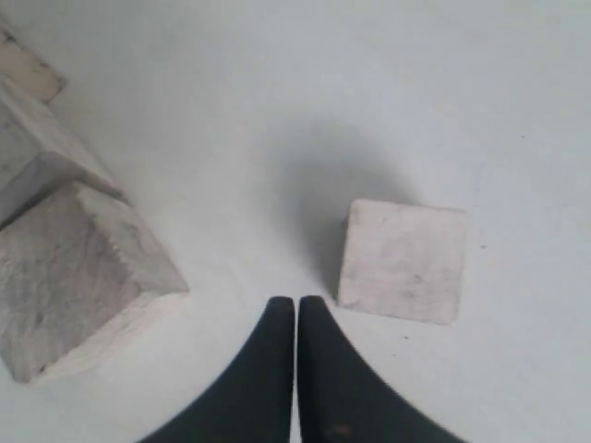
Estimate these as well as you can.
The physical width of the small cube @ (403, 262) comes out to 3.8 centimeters.
Along the camera's viewing axis, the small cube @ (403, 262) is 15.0 centimeters out.
